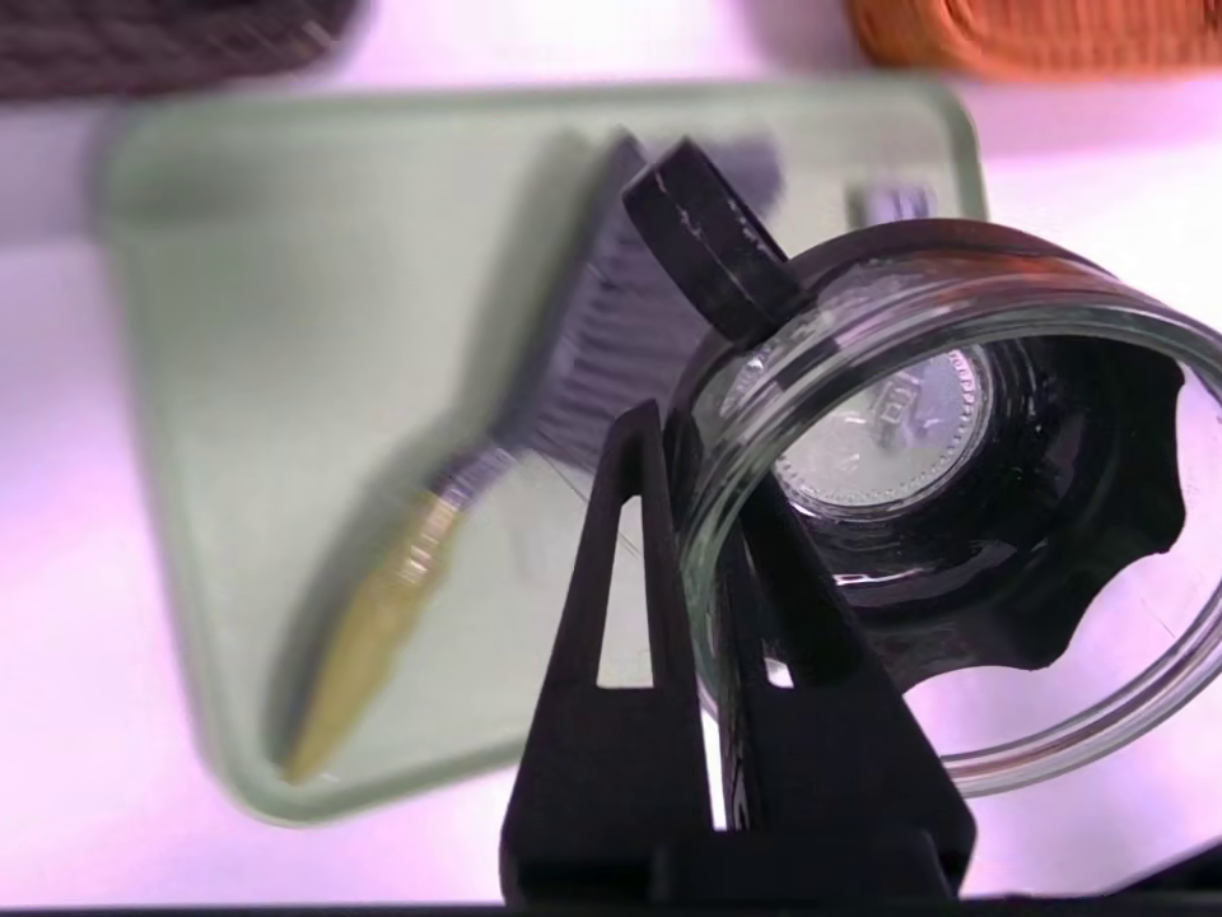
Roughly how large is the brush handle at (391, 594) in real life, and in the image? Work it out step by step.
Actual span ≈ 11.5 cm
Opposite edges: (289, 779), (448, 493)
Apparent span = √((448 − 289)² + (779 − 493)²) = 327 px
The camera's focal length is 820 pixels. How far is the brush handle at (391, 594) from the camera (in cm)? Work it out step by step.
Distance from the camera = focal length × actual span / apparent span = 820 × 11.5 / 327 = 28.8 cm
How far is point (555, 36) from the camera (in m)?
0.351
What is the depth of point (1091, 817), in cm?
43.1
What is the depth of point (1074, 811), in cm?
42.8
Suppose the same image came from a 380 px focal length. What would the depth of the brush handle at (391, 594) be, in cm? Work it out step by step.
Distance from the camera = focal length × actual span / apparent span = 380 × 11.5 / 327 = 13.4 cm
